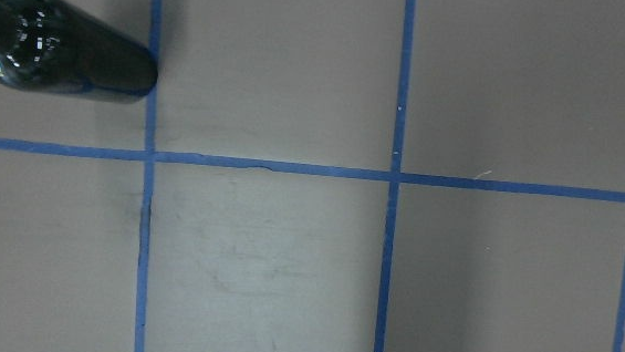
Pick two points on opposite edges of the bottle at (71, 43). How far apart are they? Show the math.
Physical size ~ 6.0 cm
Opposite edges: (65, 94), (76, 8)
Size in pixels = sqrt((76 - 65)**2 + (94 - 8)**2) = 87 px
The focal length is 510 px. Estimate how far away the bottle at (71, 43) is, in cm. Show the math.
Depth = focal length * physical size / size in pixels = 510 * 6.0 / 87 = 35.2 cm
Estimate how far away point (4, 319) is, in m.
0.514
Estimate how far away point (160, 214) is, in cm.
50.6
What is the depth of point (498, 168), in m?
0.503
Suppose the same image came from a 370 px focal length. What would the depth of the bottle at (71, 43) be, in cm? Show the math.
Depth = focal length * physical size / size in pixels = 370 * 6.0 / 87 = 25.5 cm
